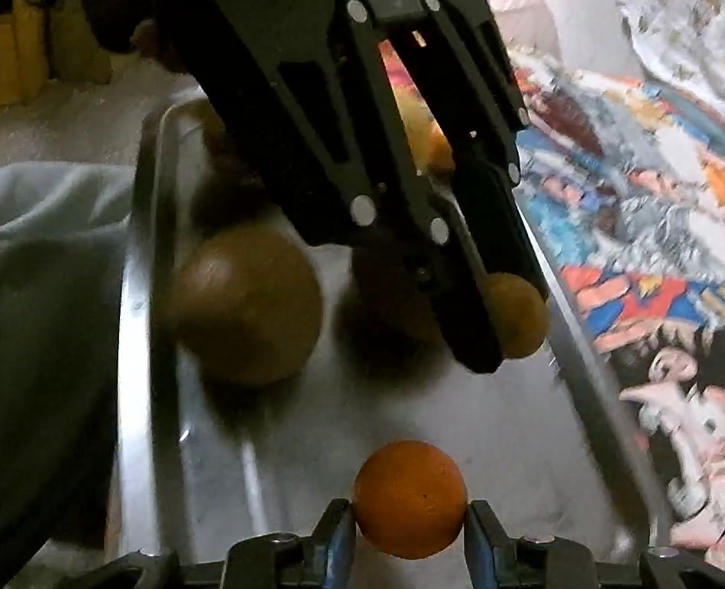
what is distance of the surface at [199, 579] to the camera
Estimated at 9.4 cm.
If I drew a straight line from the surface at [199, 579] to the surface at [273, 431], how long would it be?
My estimate is 11.2 cm.
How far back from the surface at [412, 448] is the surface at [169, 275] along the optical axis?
Around 9.0 cm deeper.
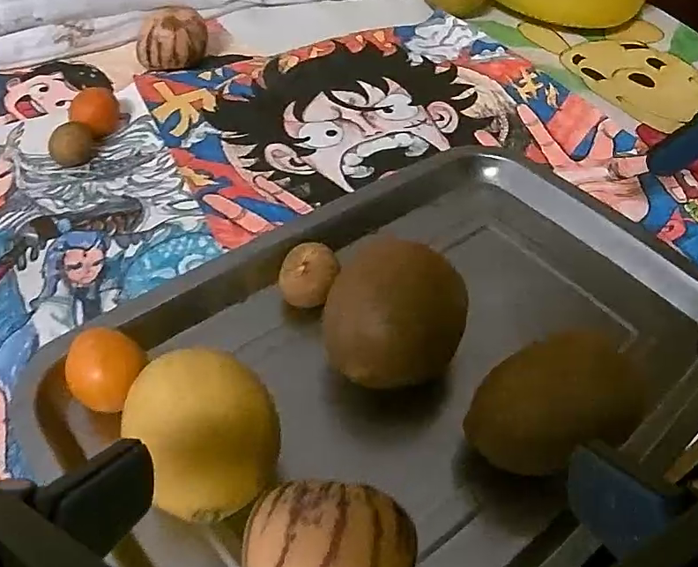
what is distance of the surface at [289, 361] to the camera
Estimated at 27.8 cm.
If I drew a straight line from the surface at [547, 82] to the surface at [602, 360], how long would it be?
My estimate is 26.9 cm.
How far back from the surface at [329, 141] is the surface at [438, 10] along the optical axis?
Around 11.6 cm deeper.
